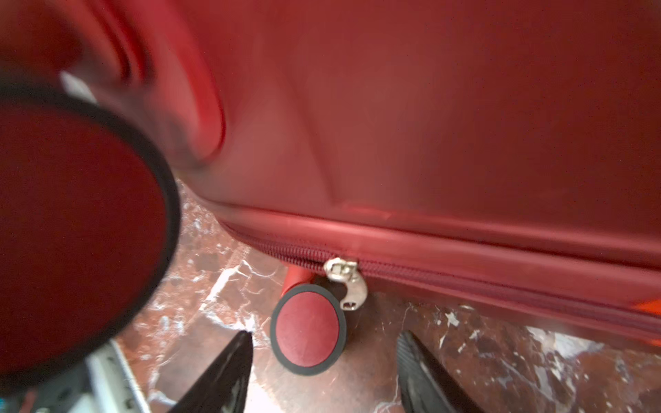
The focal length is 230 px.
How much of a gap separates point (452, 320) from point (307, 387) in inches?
4.98

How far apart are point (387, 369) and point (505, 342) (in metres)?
0.09

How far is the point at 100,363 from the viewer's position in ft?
0.79

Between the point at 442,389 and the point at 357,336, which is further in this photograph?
the point at 357,336

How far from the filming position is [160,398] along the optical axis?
211 millimetres

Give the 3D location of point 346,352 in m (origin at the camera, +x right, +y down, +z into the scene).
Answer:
(0.019, 0.111, 0.192)

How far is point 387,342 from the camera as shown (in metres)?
0.19

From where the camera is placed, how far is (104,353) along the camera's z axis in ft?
0.81

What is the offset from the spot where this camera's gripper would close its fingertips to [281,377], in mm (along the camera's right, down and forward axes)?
(-36, 82, 100)

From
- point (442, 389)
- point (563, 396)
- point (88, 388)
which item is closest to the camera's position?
point (442, 389)

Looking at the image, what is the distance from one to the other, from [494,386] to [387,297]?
8.7 centimetres

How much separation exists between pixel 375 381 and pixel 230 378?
0.480 feet

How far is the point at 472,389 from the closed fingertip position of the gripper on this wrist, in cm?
14.3

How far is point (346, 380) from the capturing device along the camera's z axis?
0.18 m

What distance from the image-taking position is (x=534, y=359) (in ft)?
0.54

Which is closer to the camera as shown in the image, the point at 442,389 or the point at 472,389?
the point at 442,389

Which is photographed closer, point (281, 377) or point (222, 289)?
point (281, 377)

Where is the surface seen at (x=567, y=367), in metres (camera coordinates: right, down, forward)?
(0.167, 0.101, 0.157)

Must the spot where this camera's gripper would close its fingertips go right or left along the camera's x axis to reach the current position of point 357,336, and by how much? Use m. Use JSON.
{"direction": "right", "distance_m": 0.028}

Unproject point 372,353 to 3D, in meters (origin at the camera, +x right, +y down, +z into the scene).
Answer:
(0.040, 0.110, 0.187)

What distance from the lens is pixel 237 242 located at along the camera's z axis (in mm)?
269

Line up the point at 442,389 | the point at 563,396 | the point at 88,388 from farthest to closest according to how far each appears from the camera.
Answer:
the point at 88,388 → the point at 563,396 → the point at 442,389

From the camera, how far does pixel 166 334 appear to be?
0.783 feet

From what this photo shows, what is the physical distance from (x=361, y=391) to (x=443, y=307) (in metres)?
0.09

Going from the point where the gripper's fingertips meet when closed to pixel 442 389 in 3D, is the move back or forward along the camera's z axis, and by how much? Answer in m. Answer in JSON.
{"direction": "back", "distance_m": 0.032}

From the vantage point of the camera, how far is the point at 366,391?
0.18 metres
